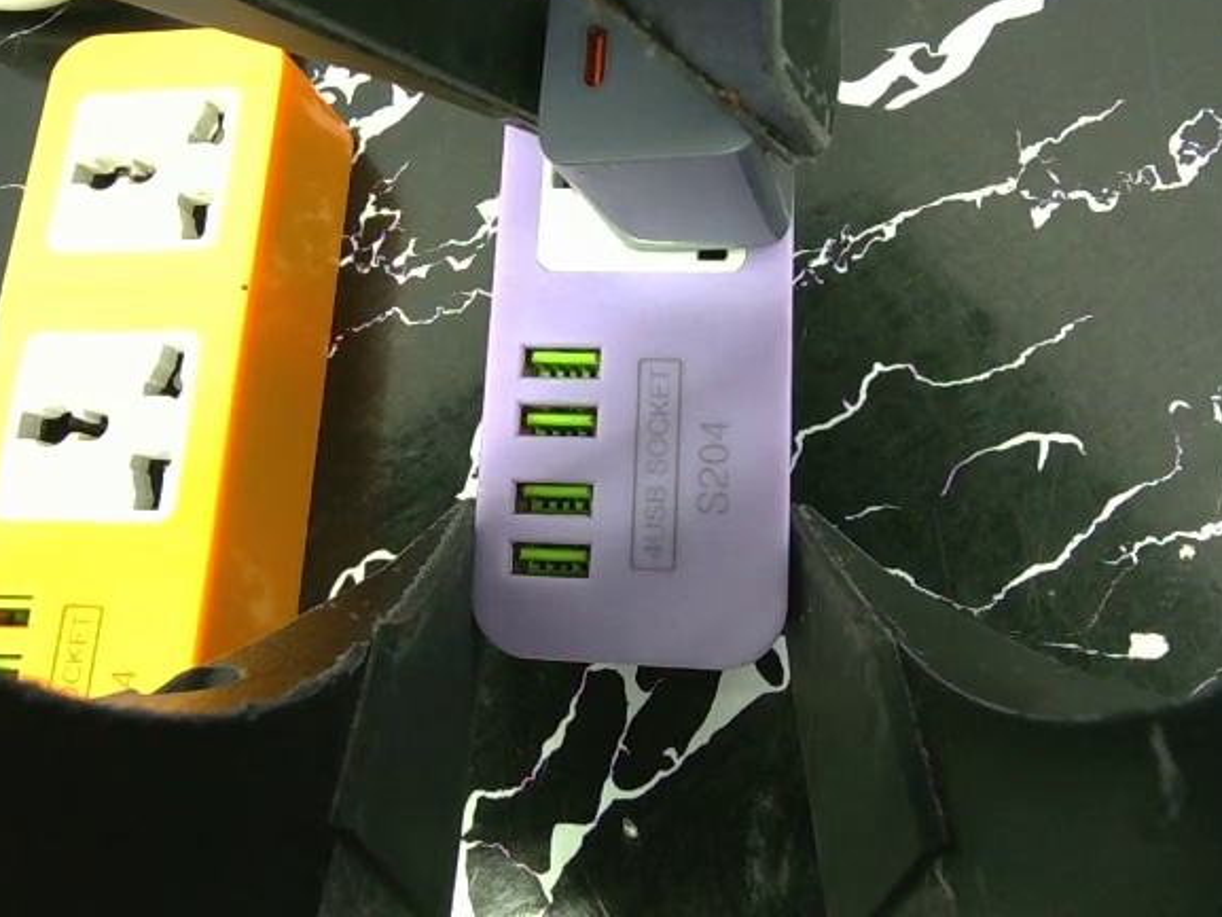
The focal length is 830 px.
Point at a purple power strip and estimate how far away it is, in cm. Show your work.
Location: (683, 587)
Opposite edges: (486, 392), (788, 409)
Apparent size = √((788 - 486)² + (409 - 392)²) = 302 px
Actual size ≈ 4.8 cm
Depth = focal length · actual size / apparent size = 830 · 4.8 / 302 = 13.2 cm
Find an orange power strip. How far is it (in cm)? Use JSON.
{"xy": [136, 477], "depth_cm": 14.0}
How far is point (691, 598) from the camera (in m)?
0.12
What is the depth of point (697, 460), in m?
0.13
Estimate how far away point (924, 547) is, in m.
0.15
